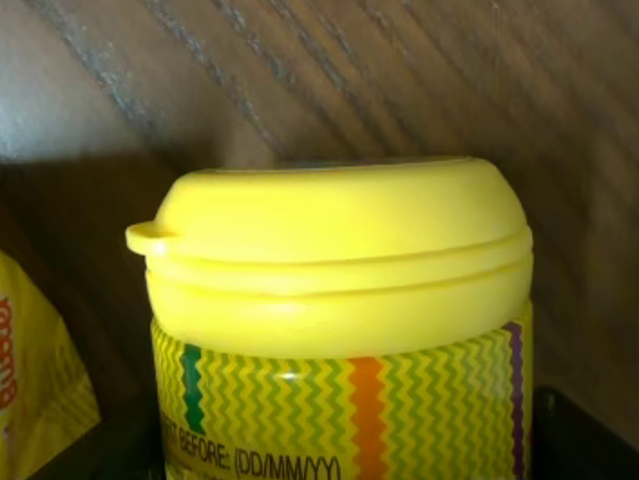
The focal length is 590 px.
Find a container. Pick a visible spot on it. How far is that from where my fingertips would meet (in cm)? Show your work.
Where the fingertips would meet: pixel (339, 434), depth ≈ 9.5 cm
Container: pixel (339, 274), depth ≈ 6.5 cm
Ahead = object depth - fingertip depth = 6.5 - 9.5 = -3.0 cm
Right of the fingertips ≈ 0.0 cm
Down from the fingertips ≈ -2.9 cm
Distance = √(ahead² + right² + down²) = √((-3.0)² + 0.0² + (-2.9)²) = 4.2 cm
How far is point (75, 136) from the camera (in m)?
0.115
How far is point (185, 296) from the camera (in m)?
0.071
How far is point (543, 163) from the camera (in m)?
0.122
